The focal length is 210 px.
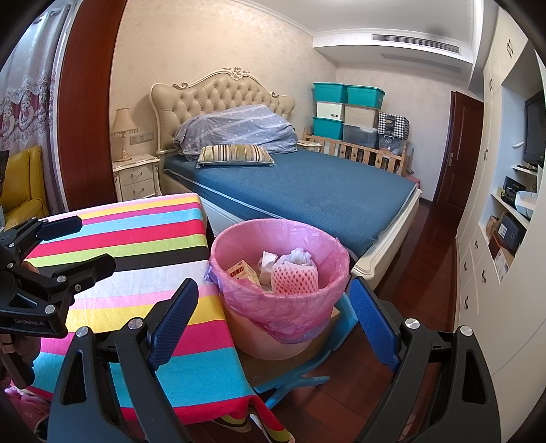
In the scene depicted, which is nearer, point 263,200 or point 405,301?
point 263,200

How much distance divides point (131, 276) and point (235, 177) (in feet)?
3.322

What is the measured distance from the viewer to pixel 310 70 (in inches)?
113.34

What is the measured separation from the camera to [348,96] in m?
2.682

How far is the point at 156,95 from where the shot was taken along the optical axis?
1.478 m

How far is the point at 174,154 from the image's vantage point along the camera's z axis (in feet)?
6.048

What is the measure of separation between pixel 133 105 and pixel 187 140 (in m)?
0.751

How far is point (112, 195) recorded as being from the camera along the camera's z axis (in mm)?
768

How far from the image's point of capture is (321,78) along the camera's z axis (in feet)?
10.333

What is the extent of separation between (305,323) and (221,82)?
2.471m

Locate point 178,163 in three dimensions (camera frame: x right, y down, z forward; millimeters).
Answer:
(-817, -530, 1614)

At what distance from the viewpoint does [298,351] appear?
0.356 meters

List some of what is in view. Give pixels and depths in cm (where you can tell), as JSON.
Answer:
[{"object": "dark wooden floor", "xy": [427, 273], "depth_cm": 147.5}, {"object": "orange carton", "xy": [244, 273], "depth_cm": 36.9}, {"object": "striped cloth", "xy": [137, 235], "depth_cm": 39.3}, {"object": "pink foam net", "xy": [295, 278]}, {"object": "pink bag", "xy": [273, 317], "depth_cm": 25.9}, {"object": "nightstand", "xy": [137, 177], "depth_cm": 149.6}]

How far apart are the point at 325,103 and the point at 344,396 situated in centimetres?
366.1

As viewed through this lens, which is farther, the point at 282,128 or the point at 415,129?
the point at 415,129

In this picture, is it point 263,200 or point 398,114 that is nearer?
point 263,200

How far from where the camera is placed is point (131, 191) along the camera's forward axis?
1494mm

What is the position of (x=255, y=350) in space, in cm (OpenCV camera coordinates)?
(-3.5, 22.6, 33.2)
